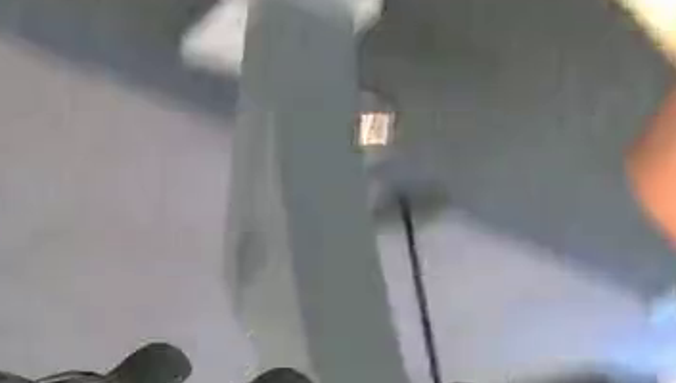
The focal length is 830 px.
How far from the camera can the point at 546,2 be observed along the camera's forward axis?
1.825m

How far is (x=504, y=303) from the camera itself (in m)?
3.821

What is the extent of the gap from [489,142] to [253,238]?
1.125 m

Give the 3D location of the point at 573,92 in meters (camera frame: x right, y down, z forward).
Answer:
(0.591, -0.249, 2.199)

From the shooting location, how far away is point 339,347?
52.77 inches

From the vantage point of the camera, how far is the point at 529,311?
13.117 feet

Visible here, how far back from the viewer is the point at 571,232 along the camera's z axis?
10.295ft

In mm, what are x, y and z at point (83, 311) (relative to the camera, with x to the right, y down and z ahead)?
(-995, 467, 3132)

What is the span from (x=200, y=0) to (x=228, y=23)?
0.236 feet

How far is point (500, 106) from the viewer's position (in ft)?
7.234

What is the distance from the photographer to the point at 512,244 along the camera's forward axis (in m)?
3.160

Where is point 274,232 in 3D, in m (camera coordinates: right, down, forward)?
(-0.108, 0.069, 1.373)

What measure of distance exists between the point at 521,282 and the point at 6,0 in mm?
2605

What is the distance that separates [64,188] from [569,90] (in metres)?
1.356

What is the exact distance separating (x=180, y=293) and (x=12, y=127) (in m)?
1.339

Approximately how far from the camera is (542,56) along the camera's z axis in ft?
6.596

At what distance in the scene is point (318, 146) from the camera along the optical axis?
1.465 m

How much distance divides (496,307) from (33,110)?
2545mm
